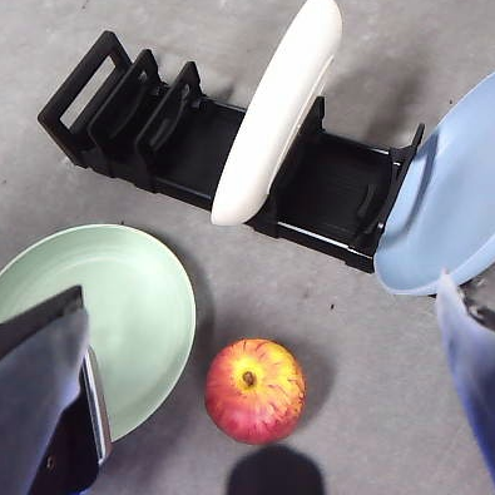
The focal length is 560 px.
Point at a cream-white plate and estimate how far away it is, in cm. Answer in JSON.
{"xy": [277, 105], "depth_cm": 35.6}
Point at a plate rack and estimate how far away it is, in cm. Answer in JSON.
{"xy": [184, 149], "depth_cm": 57.0}
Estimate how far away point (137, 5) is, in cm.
69.7
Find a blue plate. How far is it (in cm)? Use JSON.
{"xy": [484, 173], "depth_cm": 41.8}
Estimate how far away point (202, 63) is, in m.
0.63
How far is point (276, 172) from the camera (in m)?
0.42
